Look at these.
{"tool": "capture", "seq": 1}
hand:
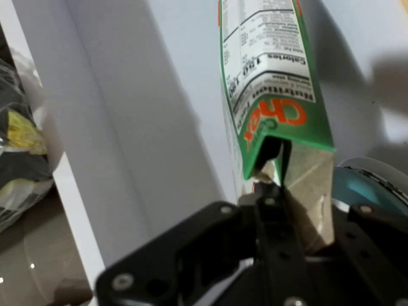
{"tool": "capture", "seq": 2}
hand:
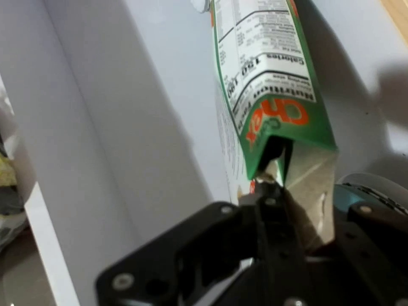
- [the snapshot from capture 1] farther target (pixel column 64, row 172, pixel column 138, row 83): pixel column 138, row 83
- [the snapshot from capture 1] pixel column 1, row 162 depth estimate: 0.232 metres
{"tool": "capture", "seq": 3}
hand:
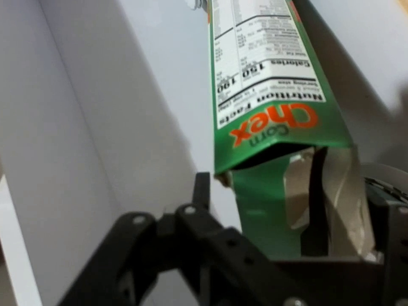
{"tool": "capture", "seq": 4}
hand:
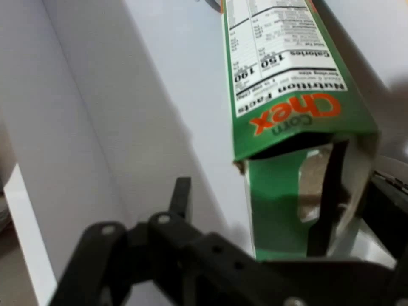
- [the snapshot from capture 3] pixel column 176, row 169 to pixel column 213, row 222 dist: 0.347 metres
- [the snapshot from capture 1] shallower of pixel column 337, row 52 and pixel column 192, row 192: pixel column 337, row 52
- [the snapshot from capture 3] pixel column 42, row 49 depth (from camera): 0.456 metres
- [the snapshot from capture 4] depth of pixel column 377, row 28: 0.233 metres
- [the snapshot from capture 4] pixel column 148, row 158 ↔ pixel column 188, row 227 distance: 0.362 metres
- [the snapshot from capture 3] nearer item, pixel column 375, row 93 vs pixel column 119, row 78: pixel column 375, row 93
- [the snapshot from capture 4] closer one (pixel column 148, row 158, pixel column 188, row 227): pixel column 188, row 227
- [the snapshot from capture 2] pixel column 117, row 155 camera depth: 0.486 metres
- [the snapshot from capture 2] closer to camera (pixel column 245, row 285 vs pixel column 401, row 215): pixel column 245, row 285
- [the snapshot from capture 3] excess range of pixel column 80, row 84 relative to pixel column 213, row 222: 0.393 metres
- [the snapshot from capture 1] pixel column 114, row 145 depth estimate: 0.459 metres
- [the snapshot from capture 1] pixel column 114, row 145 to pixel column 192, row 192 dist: 0.138 metres
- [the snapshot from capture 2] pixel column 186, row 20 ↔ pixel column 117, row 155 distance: 0.251 metres
